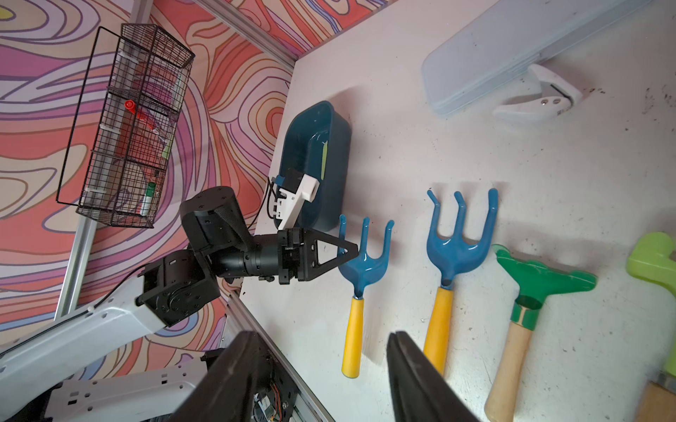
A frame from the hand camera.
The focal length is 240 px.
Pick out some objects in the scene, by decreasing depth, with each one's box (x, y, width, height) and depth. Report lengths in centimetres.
- dark blue plastic container: [280, 101, 71, 131]; 56.5 cm
- black wire basket: [57, 24, 138, 204]; 53.3 cm
- blue toy garden fork: [339, 215, 55, 163]; 33.8 cm
- blue toy garden fork: [424, 188, 74, 188]; 28.8 cm
- white plastic clip: [493, 64, 90, 58]; 23.9 cm

